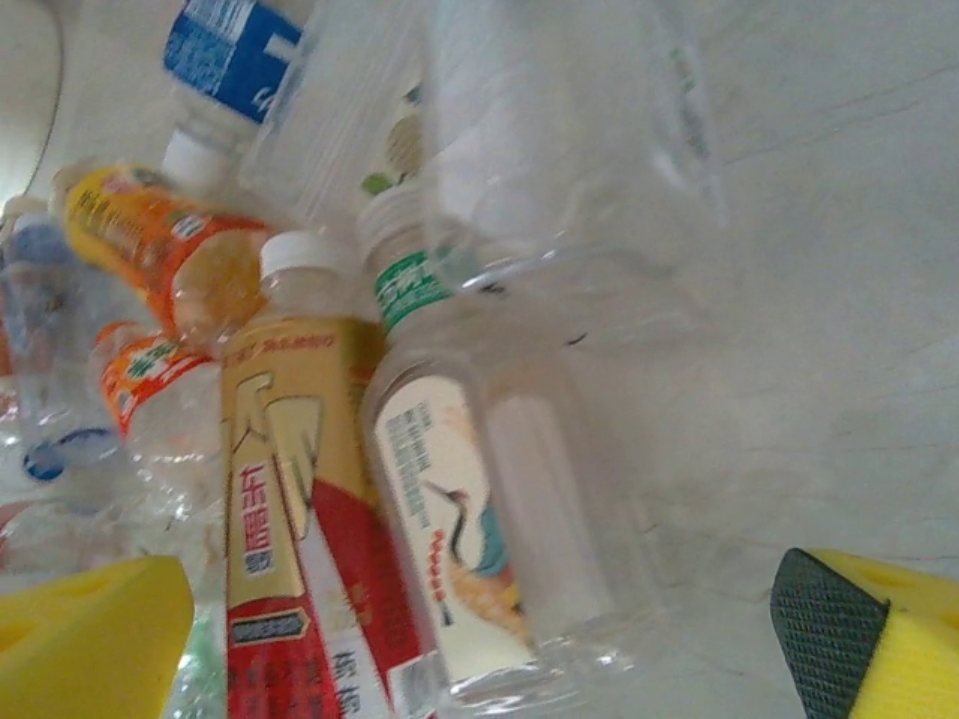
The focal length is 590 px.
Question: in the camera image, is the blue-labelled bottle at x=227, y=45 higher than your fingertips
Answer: Yes.

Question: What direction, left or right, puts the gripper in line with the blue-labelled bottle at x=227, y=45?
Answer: Left.

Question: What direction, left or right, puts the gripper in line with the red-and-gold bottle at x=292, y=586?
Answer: Left.

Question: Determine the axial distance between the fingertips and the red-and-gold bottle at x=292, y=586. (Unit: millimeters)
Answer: 59 mm.

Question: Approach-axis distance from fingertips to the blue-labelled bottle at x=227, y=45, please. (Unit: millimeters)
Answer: 218 mm.

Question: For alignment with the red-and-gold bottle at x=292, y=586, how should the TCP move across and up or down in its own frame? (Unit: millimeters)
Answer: Left by 55 mm and down by 64 mm.

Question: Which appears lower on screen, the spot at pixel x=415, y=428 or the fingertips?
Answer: The fingertips.

